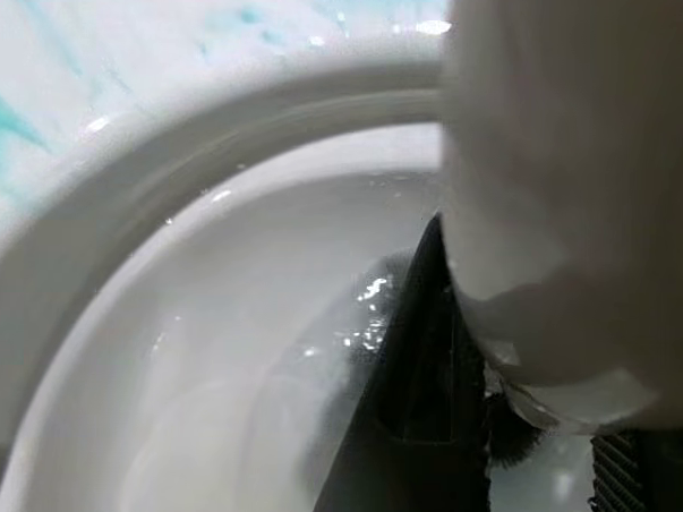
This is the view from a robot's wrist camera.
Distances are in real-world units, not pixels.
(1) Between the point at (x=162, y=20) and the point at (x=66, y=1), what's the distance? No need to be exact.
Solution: 2cm
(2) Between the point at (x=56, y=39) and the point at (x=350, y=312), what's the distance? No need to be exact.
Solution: 18cm
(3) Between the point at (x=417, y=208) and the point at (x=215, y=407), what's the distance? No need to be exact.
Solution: 11cm
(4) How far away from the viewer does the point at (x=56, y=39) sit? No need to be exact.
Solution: 18cm
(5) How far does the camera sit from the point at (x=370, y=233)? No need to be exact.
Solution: 29cm
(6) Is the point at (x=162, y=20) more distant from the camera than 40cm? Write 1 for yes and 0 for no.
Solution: 0
